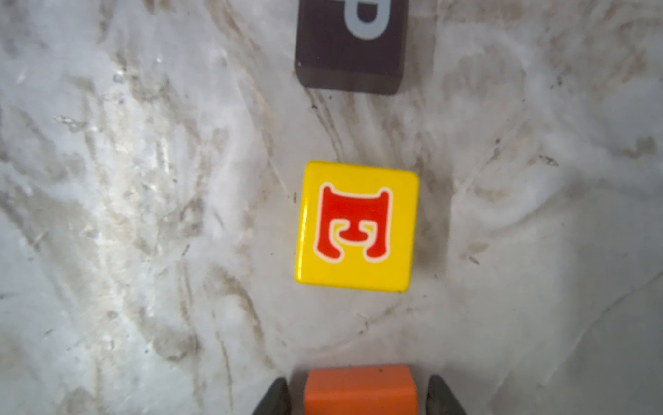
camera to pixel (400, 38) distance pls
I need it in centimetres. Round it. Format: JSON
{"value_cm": 8}
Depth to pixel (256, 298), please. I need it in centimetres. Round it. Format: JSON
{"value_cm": 10}
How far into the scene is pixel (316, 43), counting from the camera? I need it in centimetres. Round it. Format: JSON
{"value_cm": 9}
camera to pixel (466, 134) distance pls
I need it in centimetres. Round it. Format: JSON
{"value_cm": 10}
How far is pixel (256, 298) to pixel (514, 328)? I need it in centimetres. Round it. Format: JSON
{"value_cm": 8}
